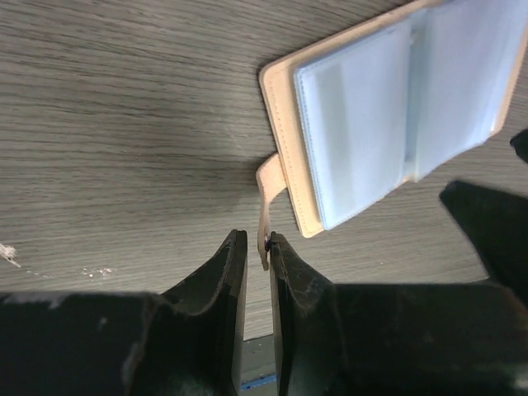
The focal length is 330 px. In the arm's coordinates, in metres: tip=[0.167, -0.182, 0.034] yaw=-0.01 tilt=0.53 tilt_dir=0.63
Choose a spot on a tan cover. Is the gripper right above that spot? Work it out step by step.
Tan cover: pixel (275, 78)
Where the gripper would land: (238, 213)
Gap right in the image ≈ 0.016 m
Gap up in the image ≈ 0.066 m
Image right, in the arm's axes = (cos(yaw), sin(yaw)) = (cos(-0.01), sin(-0.01)) = (1.000, -0.010)
Image up, in the arm's axes = (-sin(yaw), cos(yaw)) = (0.010, 1.000)
Move = gap right × image right + gap up × image up = 0.016 × (1.000, -0.010) + 0.066 × (0.010, 1.000) = (0.017, 0.066) m
Target = tip + move = (0.167, -0.182) + (0.017, 0.066) = (0.184, -0.116) m
Length of the move = √(0.017² + 0.066²) = 0.068 m
Lined up (within 0.02 m)? 0.068 ≥ 0.02, so no
